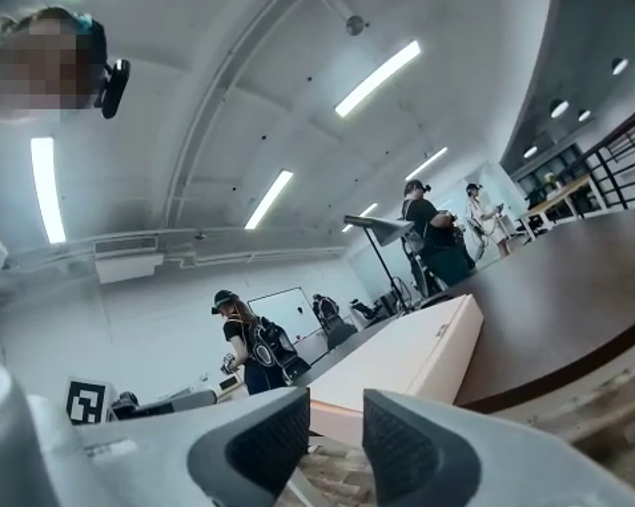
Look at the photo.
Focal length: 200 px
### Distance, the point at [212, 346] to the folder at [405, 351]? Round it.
approximately 12 feet

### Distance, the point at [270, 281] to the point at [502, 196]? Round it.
approximately 20 feet

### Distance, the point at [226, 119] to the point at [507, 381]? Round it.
approximately 11 feet

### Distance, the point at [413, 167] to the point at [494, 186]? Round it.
approximately 7 feet

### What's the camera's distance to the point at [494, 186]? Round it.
approximately 13 feet

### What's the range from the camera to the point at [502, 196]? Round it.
approximately 13 feet

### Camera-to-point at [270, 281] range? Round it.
approximately 15 feet

